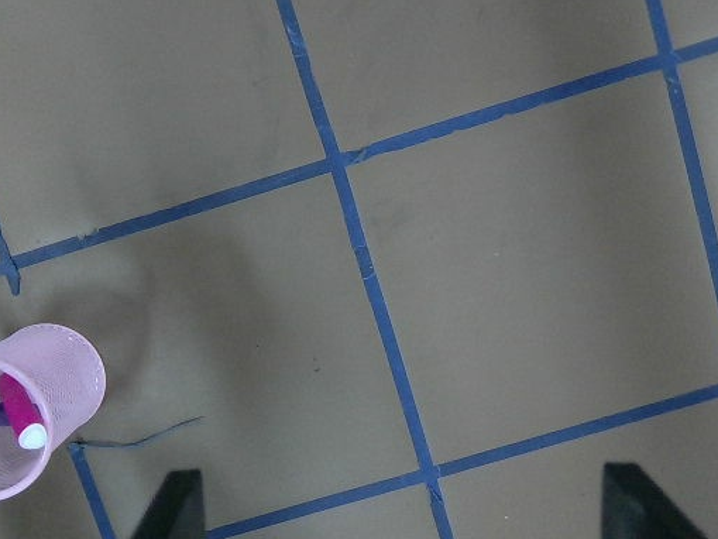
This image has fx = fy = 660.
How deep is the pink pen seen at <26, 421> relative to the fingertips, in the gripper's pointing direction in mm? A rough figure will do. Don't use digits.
two hundred twenty-eight millimetres

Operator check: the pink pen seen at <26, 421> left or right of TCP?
left

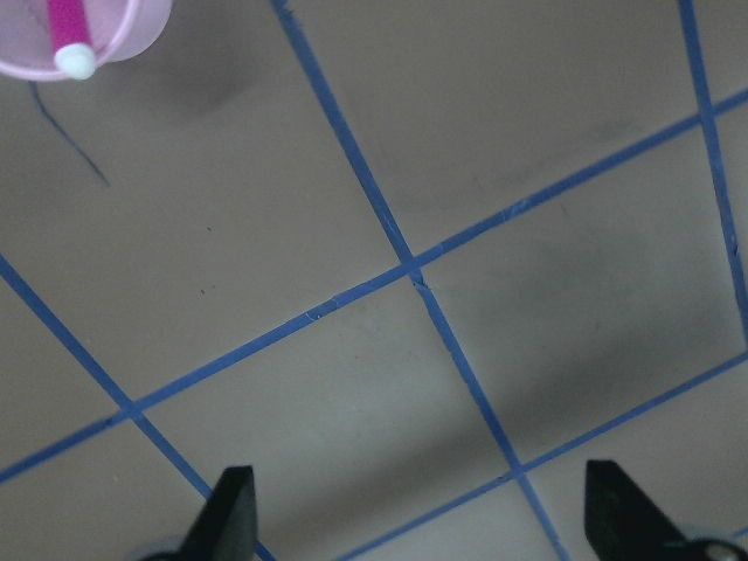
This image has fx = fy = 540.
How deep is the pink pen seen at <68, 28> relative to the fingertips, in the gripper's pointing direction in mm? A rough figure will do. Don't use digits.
eighty-five millimetres

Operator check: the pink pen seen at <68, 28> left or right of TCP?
left

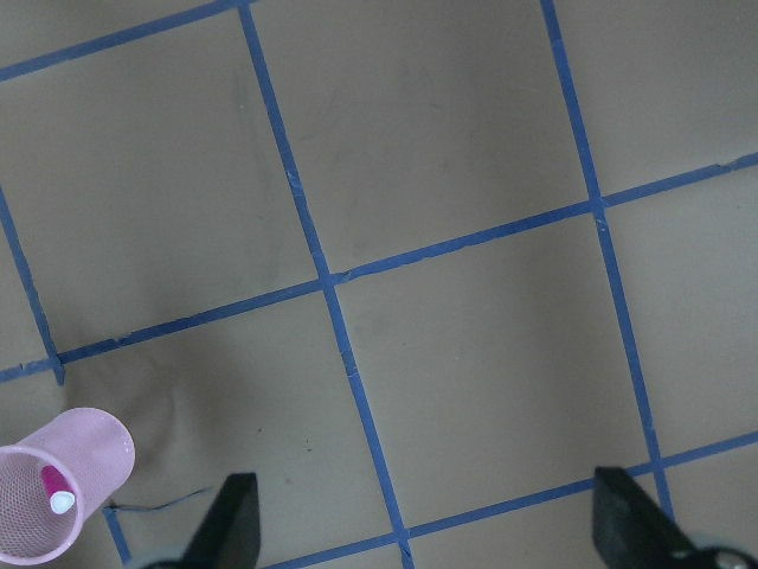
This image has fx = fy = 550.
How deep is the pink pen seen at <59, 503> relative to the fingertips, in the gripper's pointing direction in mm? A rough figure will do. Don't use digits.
two hundred one millimetres

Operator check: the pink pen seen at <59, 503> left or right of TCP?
left

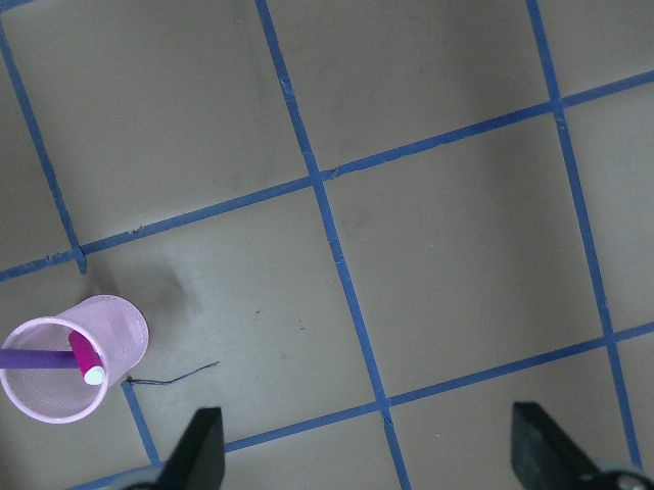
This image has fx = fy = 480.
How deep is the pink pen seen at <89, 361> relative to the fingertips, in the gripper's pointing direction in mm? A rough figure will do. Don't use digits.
two hundred thirty-one millimetres

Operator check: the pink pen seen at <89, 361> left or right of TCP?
left

